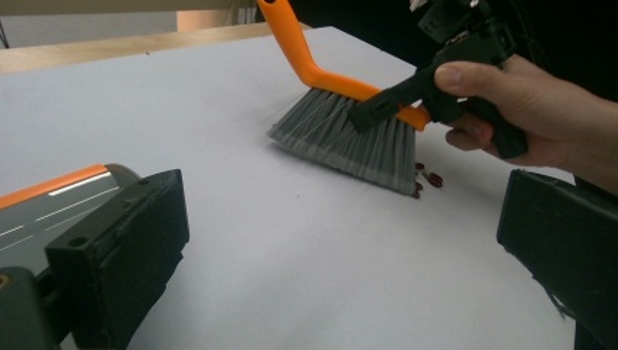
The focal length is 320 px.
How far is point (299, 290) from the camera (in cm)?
19.8
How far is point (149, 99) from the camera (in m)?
0.32
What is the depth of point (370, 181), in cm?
29.5
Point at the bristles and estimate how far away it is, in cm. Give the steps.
Pixel: (343, 139)
Edge pixels: (287, 112), (415, 162)
Apparent size = √((415 − 287)² + (162 − 112)²) = 137 px
Real size ≈ 12.6 cm
Depth = focal length × real size / apparent size = 320 × 12.6 / 137 = 29.4 cm
